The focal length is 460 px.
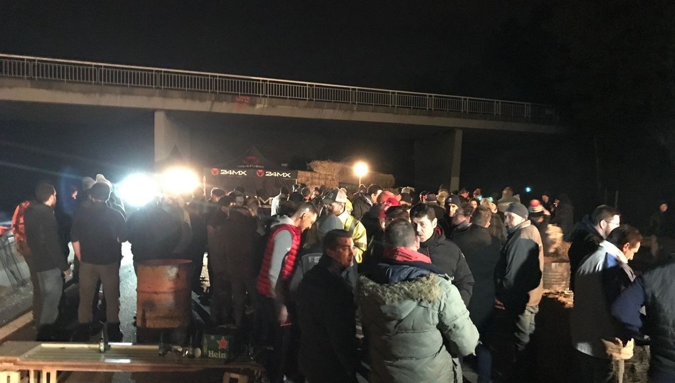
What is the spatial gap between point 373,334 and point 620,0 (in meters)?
20.9

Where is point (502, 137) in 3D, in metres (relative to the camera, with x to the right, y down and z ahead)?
(8.27, -2.72, 23.03)

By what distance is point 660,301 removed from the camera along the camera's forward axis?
2607 millimetres

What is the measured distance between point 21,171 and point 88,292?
2129cm

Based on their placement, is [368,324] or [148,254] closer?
[368,324]

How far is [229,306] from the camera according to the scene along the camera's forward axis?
6.13 meters

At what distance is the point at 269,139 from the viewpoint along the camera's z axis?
2439 cm

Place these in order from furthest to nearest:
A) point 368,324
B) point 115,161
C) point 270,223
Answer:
point 115,161
point 270,223
point 368,324

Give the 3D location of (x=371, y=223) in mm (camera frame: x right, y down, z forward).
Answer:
(470, 439, 6352)

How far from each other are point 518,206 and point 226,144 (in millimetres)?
20981

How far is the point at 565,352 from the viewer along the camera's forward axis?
4484 millimetres

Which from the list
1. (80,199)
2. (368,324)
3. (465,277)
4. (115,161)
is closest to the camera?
(368,324)

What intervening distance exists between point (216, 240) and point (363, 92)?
596 inches

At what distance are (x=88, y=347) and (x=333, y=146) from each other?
70.5ft

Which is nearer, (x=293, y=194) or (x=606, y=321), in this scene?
(x=606, y=321)

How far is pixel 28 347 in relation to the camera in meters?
4.45

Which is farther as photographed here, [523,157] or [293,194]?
[523,157]

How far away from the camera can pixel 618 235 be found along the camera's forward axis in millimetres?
3473

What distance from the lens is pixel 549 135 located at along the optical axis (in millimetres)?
22484

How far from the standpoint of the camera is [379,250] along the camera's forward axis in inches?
131

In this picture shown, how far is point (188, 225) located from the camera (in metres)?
6.75

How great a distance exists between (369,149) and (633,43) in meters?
13.0

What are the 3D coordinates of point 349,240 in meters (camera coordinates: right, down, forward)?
(0.08, 0.34, 3.22)
